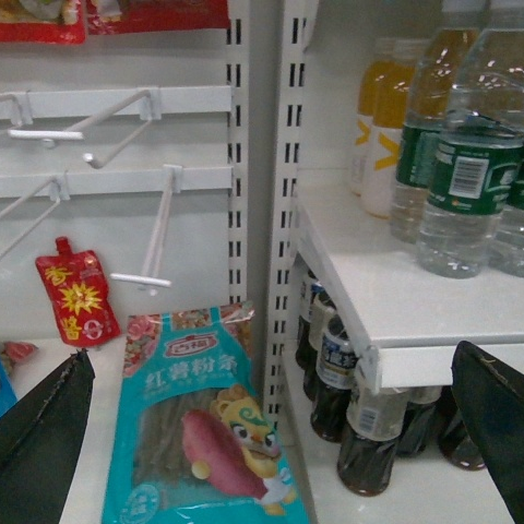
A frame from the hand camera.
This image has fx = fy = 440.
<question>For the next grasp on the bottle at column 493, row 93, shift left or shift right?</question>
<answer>Aligning the TCP with the bottle at column 493, row 93 requires a shift to the right.</answer>
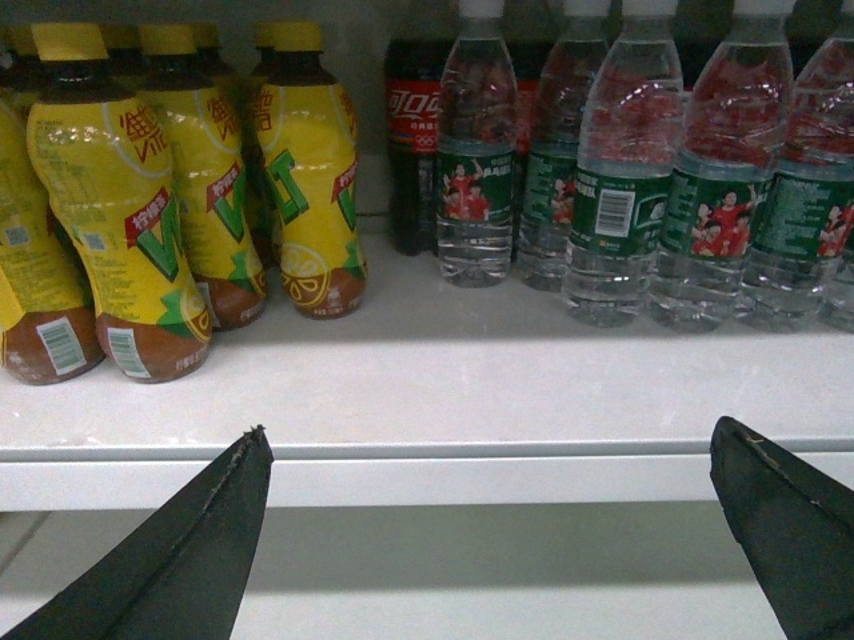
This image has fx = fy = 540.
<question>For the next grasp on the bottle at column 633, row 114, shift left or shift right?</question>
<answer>Aligning the TCP with the bottle at column 633, row 114 requires a shift to the right.</answer>
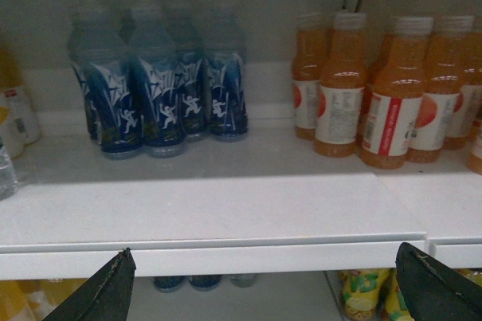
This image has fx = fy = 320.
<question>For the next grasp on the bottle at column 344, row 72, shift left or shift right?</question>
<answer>Aligning the TCP with the bottle at column 344, row 72 requires a shift to the right.</answer>
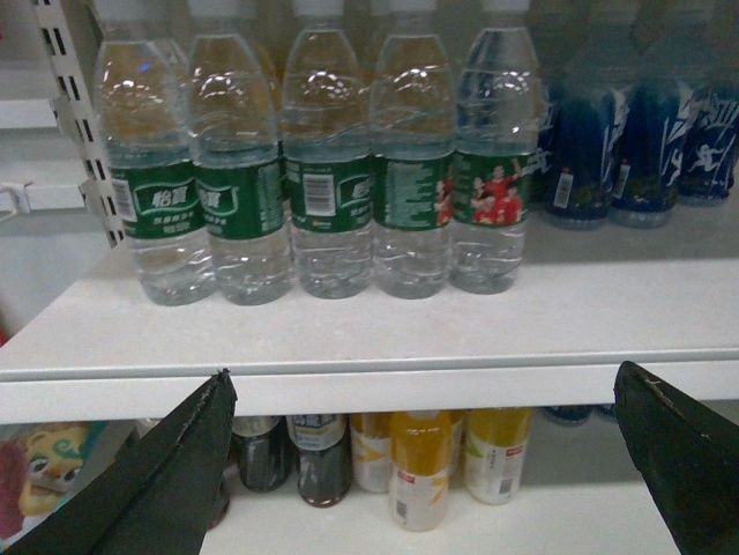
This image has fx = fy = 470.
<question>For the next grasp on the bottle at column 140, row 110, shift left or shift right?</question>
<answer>Aligning the TCP with the bottle at column 140, row 110 requires a shift to the left.</answer>
